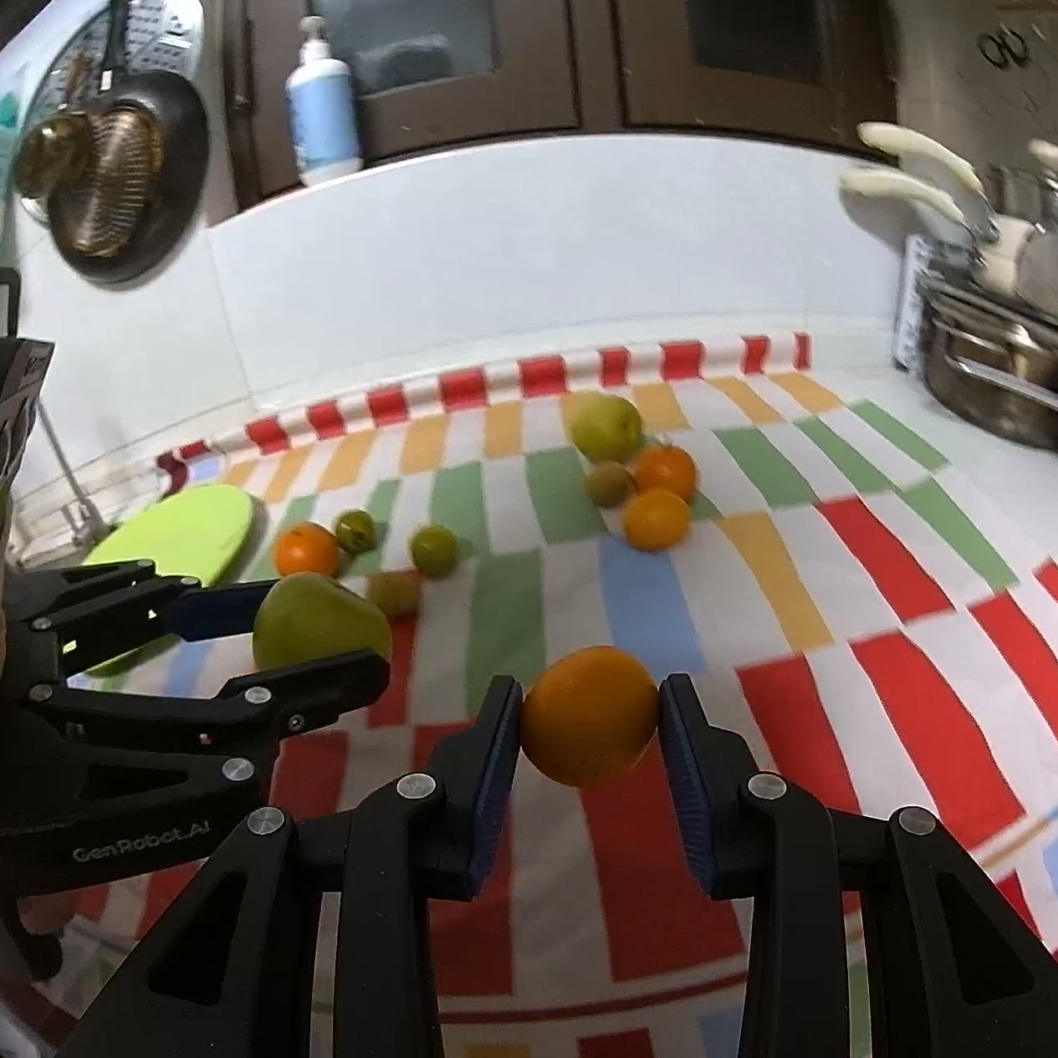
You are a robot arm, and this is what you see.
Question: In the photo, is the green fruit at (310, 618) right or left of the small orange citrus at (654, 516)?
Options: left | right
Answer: left

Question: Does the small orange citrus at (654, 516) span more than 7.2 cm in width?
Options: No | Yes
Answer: No

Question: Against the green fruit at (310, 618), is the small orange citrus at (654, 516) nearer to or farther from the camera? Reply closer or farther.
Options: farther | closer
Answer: farther

